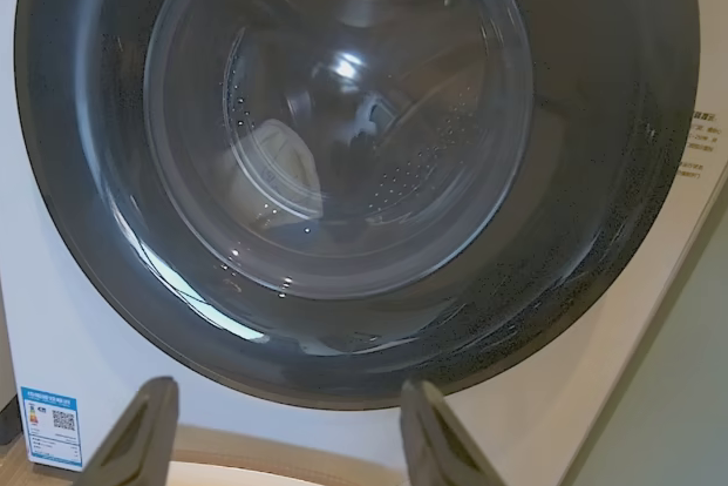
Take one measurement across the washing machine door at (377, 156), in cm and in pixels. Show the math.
Real size ≈ 48.5 cm
Edge pixels: (28, 156), (681, 156)
Apparent size = 681 - 28 = 653 px
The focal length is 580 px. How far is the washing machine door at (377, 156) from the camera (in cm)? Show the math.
Distance = focal length * real size / apparent size = 580 * 48.5 / 653 = 43.1 cm
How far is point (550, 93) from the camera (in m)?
0.400
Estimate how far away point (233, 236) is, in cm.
53.7
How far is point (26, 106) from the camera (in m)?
0.462
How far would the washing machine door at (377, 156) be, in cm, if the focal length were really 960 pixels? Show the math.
Distance = focal length * real size / apparent size = 960 * 48.5 / 653 = 71.3 cm
